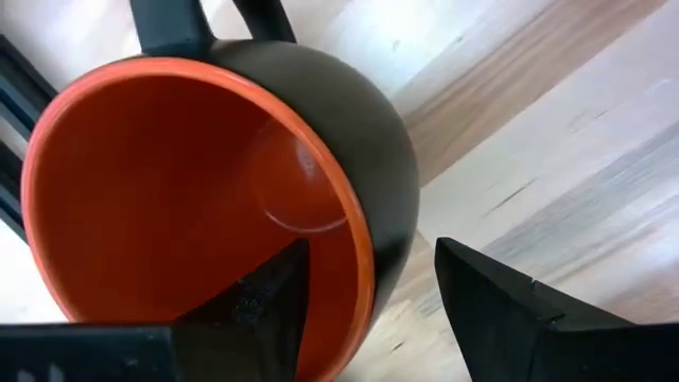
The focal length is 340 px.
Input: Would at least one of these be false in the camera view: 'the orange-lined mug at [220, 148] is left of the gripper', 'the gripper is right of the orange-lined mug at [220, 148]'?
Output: No
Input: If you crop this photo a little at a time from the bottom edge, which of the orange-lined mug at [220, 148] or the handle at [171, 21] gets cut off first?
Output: The orange-lined mug
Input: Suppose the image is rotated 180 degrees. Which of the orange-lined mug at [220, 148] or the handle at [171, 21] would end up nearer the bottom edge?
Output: The handle
